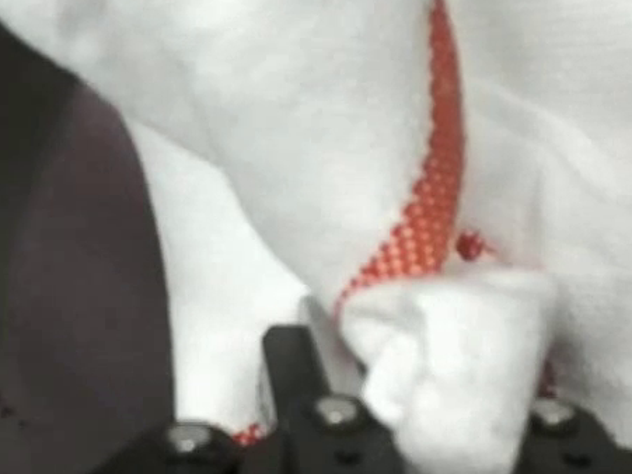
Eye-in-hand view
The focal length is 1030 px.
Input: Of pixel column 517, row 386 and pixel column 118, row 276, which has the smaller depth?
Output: pixel column 517, row 386
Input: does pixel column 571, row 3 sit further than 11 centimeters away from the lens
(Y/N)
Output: Y
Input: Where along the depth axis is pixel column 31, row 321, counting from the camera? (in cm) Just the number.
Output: 19.4
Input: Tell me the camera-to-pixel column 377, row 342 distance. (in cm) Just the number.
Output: 14.1
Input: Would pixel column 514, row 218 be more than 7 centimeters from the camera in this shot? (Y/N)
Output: Y
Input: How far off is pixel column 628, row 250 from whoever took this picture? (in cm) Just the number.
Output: 15.0
